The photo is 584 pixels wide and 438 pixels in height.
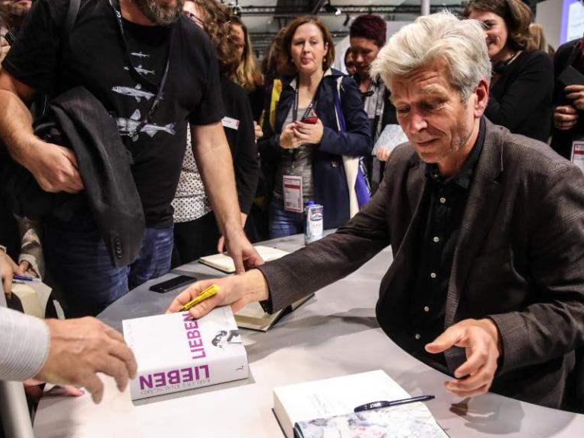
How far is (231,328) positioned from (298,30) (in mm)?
2231

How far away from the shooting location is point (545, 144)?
4.22 feet

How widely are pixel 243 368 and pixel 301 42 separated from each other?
223cm

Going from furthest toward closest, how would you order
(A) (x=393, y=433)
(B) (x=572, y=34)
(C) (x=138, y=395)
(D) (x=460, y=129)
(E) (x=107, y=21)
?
1. (B) (x=572, y=34)
2. (E) (x=107, y=21)
3. (D) (x=460, y=129)
4. (C) (x=138, y=395)
5. (A) (x=393, y=433)

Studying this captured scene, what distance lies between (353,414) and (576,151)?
2.12 metres

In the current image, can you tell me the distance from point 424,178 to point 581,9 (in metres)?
5.67

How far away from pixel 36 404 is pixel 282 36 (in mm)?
2418

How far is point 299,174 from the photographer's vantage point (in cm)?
281

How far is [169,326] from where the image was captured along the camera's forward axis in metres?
1.13

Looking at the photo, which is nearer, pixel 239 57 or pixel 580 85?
pixel 580 85

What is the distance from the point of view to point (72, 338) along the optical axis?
2.43 ft

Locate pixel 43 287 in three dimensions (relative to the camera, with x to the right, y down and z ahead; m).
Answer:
(-0.97, 0.27, 2.04)

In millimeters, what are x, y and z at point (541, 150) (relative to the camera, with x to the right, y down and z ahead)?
(596, -162, 1226)

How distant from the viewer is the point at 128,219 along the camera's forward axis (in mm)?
1420

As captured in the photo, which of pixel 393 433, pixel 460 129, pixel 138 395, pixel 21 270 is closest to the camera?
pixel 393 433

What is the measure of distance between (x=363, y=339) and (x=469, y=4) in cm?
207

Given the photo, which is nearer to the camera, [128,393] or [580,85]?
[128,393]

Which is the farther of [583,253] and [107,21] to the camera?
[107,21]

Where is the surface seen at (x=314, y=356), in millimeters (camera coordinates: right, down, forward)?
(53, 323, 1216)

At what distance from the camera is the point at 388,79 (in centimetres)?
133

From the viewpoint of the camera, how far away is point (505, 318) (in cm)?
106

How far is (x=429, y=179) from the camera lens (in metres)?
1.40

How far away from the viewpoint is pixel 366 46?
3318 mm
